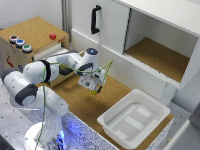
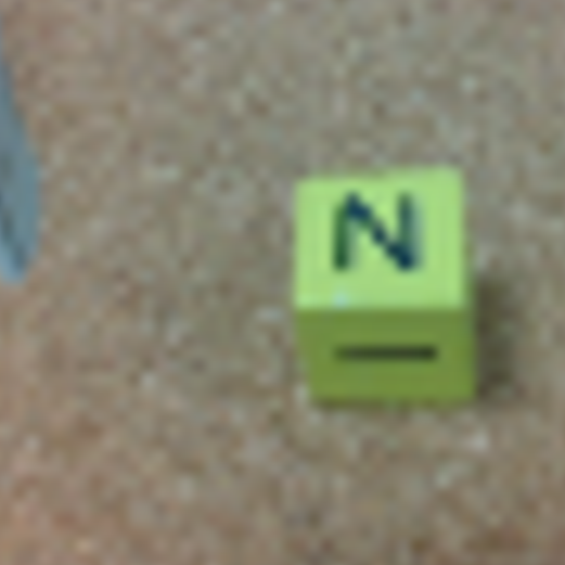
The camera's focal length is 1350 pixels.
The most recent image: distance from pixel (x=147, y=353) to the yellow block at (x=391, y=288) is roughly 66 millimetres
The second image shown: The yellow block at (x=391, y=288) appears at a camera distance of 263 millimetres.
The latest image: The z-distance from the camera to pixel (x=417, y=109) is 339 millimetres.
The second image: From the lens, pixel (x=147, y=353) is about 303 millimetres away.
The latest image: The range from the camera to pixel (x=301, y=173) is 331 millimetres.
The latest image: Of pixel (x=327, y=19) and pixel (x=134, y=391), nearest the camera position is pixel (x=134, y=391).
